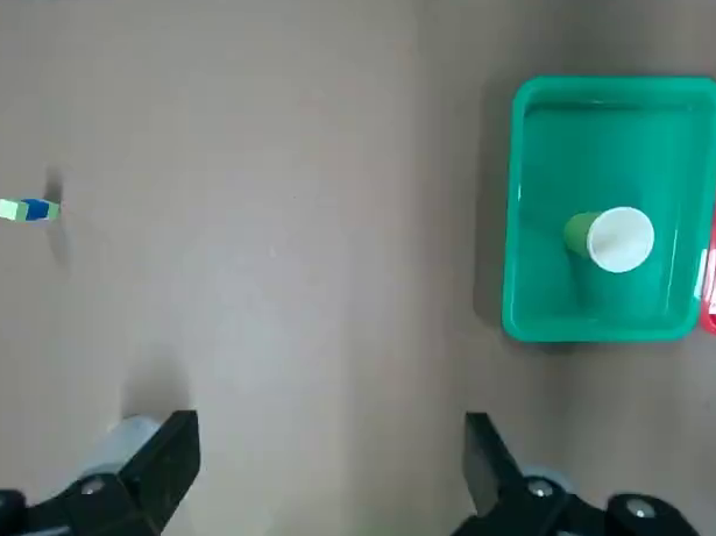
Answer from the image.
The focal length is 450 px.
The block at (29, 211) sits 534 millimetres from the camera.
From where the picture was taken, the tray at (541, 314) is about 617 millimetres away.
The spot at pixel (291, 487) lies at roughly 656 millimetres from the camera.
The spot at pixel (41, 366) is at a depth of 624 millimetres.
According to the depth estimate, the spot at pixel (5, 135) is 576 millimetres from the camera.
